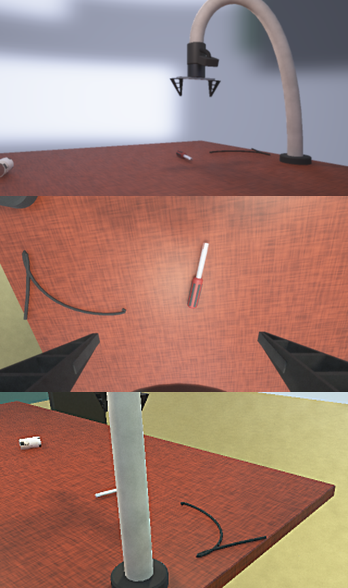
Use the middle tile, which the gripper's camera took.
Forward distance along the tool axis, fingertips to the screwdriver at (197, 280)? Around 17.3 centimetres
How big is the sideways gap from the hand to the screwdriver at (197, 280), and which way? 3.6 centimetres right
